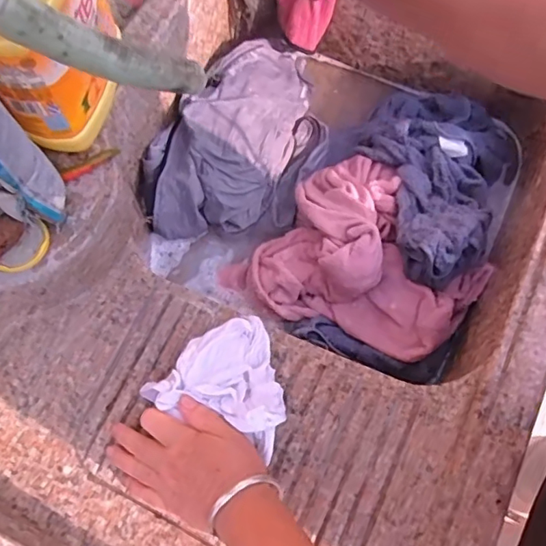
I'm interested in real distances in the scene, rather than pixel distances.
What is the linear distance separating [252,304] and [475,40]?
1.401 ft

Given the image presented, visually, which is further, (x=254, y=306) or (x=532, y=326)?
(x=254, y=306)

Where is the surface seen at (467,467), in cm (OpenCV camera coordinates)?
(16.3, 16.3, 44.2)

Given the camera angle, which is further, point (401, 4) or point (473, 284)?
point (473, 284)

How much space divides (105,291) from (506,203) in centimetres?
50.9

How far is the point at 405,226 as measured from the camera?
0.599 m

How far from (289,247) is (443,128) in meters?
0.238

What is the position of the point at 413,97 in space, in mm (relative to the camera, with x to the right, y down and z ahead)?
(197, -245, 737)

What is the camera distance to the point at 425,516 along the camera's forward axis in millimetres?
439

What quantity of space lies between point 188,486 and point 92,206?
0.274m

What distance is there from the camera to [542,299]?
491 millimetres

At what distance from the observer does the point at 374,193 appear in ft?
2.057

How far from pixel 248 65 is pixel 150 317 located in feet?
1.163

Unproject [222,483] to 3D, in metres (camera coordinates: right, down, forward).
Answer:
(-0.041, 0.172, 0.432)

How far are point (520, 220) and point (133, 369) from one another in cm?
45.9

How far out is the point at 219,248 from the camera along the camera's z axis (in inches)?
27.22

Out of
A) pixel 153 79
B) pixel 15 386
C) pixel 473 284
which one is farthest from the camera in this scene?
pixel 473 284

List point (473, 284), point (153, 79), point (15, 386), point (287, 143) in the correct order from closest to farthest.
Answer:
point (153, 79), point (15, 386), point (473, 284), point (287, 143)

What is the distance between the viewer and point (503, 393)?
461 millimetres

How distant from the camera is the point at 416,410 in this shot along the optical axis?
0.481 metres

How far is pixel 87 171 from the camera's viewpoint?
1.695ft

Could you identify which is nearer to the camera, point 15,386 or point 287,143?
point 15,386

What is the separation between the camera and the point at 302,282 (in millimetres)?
639
